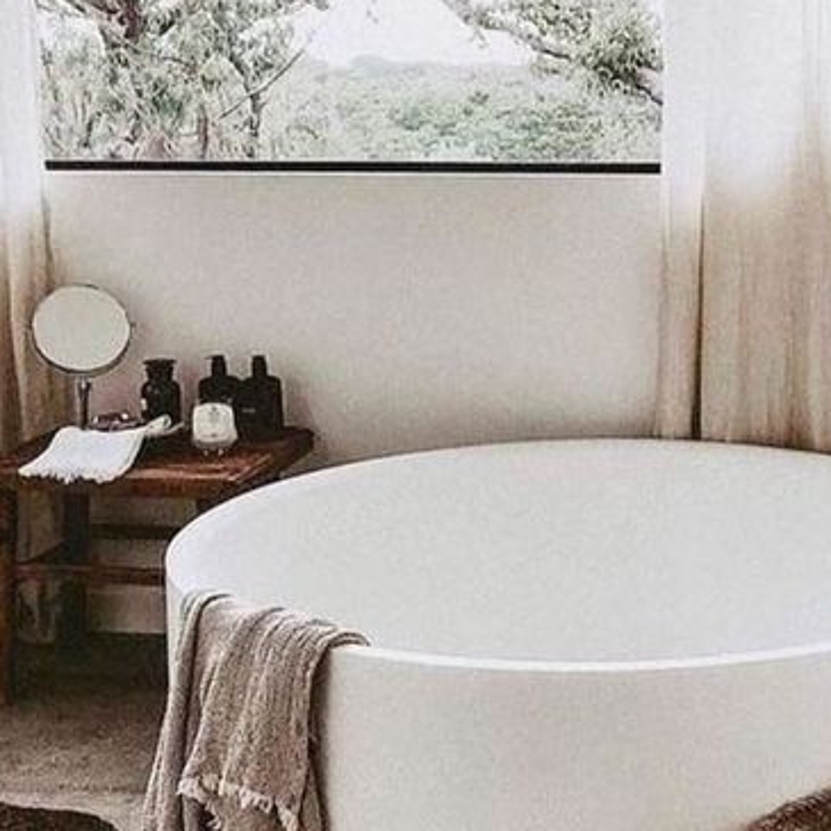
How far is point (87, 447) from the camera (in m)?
3.526
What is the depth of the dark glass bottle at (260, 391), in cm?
380.1
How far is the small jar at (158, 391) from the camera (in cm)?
380.1
